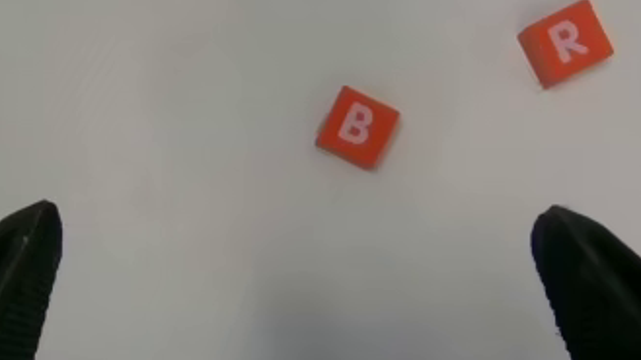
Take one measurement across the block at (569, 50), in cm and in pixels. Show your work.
True span ≈ 2.9 cm
Opposite edges: (551, 14), (579, 70)
Span in pixels = √((579 − 551)² + (70 − 14)²) = 63 px
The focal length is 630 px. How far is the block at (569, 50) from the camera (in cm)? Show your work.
Distance = focal length × true span ÷ span in pixels = 630 × 2.9 ÷ 63 = 29.0 cm
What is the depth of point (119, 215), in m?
0.312
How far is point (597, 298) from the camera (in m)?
0.099
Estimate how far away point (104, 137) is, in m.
0.312
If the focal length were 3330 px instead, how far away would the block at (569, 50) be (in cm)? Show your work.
Distance = focal length × true span ÷ span in pixels = 3330 × 2.9 ÷ 63 = 153.3 cm
